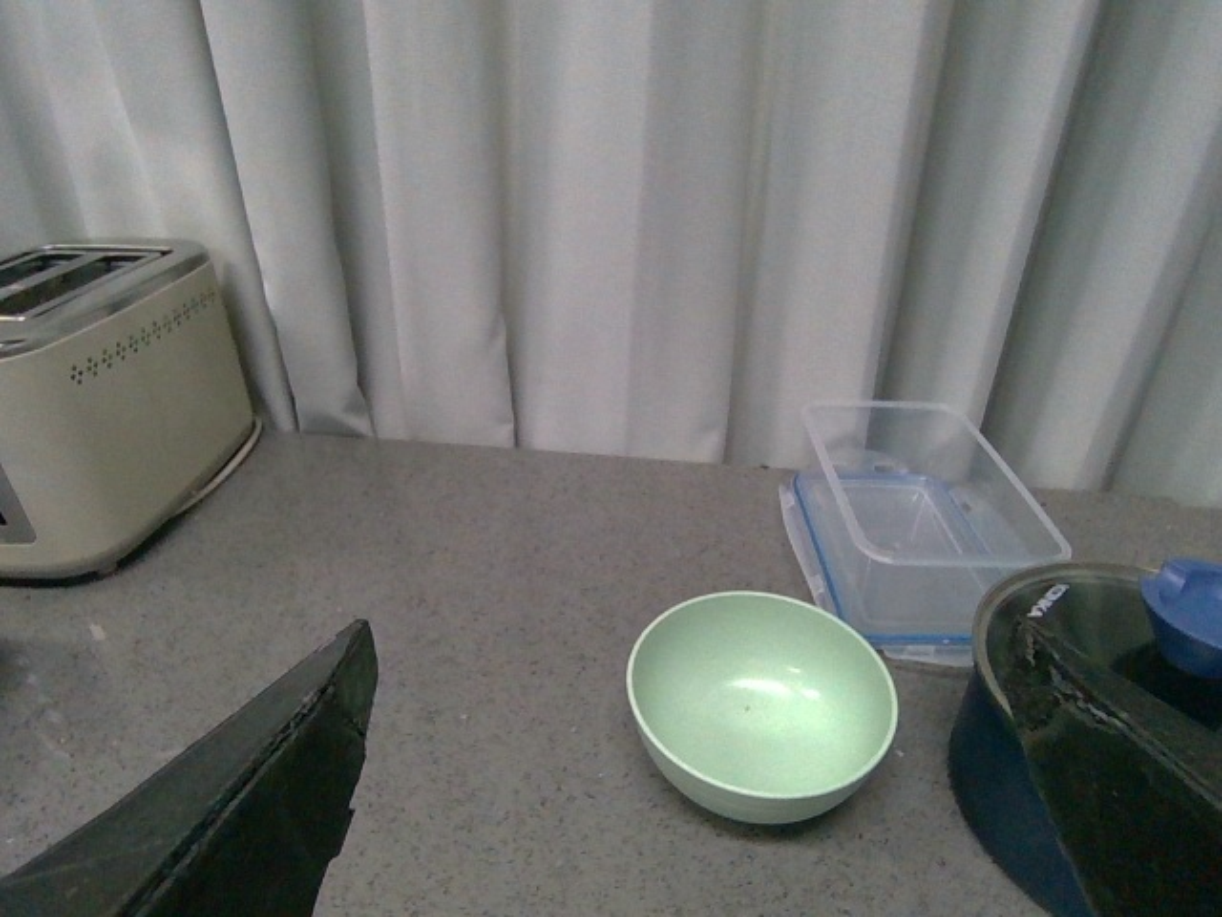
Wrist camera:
the green bowl at (762, 705)_width: 13.3 cm
the green bowl at (762, 705) depth value: 43.3 cm
